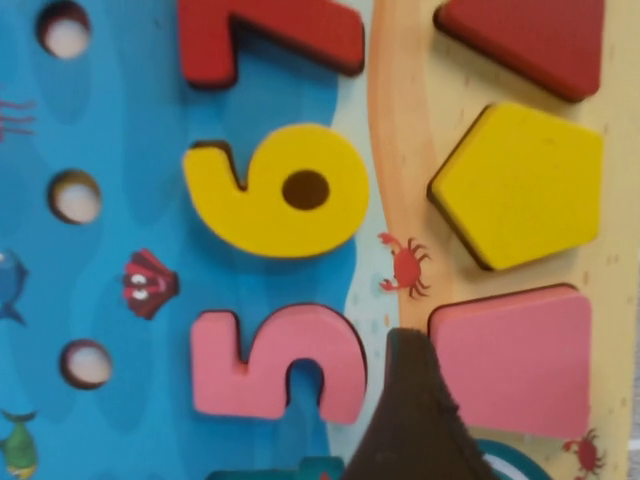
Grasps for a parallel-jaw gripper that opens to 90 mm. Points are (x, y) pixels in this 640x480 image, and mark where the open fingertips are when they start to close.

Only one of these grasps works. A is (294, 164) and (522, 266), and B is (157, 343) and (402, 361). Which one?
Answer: B

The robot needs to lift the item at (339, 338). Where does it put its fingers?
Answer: [[164, 322], [393, 400]]

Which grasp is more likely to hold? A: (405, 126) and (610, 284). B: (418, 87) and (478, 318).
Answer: A

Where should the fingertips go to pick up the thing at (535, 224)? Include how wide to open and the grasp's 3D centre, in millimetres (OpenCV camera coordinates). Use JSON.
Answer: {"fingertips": [[500, 319], [530, 51]], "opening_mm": 58, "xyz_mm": [42, -12, 133]}

